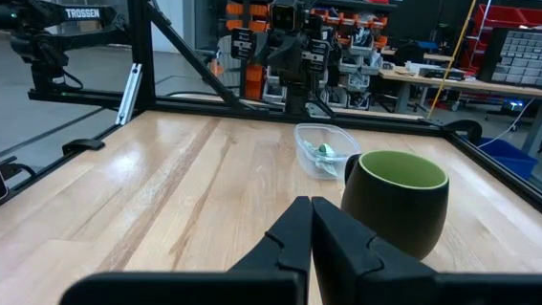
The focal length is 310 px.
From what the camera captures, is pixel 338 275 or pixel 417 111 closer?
pixel 338 275

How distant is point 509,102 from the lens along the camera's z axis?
3730 mm

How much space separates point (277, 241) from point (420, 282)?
38mm

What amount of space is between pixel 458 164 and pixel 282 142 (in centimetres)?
34.3

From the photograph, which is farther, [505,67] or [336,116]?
[505,67]

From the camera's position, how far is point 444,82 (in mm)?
2259

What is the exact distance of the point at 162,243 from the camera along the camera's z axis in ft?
1.060

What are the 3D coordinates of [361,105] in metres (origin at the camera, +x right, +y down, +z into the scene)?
(0.726, -0.372, 2.439)

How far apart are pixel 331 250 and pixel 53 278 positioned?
300mm

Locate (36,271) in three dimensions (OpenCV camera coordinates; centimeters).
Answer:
(-21.1, 10.7, 27.9)

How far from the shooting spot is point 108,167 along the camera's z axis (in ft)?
1.511

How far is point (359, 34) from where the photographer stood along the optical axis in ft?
7.290

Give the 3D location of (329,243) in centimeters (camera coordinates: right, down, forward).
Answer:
(1.4, 2.2, 7.5)

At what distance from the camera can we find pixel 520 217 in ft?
1.389

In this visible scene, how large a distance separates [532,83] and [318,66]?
2.641m

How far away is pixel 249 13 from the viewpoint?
8.342 feet

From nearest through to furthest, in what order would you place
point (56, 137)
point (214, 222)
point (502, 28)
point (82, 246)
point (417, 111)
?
point (82, 246), point (214, 222), point (502, 28), point (56, 137), point (417, 111)

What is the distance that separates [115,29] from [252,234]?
730mm

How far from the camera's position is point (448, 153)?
632mm

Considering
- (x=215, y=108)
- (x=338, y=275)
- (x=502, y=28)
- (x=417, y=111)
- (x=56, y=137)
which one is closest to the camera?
(x=338, y=275)

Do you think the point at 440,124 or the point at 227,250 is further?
the point at 440,124

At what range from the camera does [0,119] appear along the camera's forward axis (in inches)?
113.05

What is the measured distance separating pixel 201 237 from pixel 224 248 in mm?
30
